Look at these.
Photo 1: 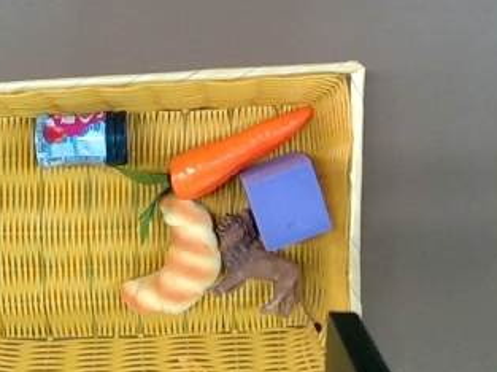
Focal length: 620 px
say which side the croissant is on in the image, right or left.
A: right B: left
B
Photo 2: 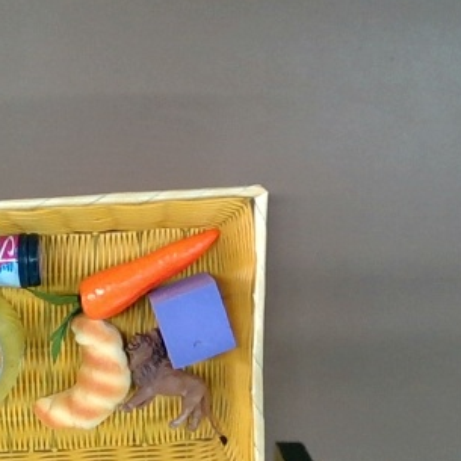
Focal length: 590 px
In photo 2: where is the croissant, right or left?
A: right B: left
B
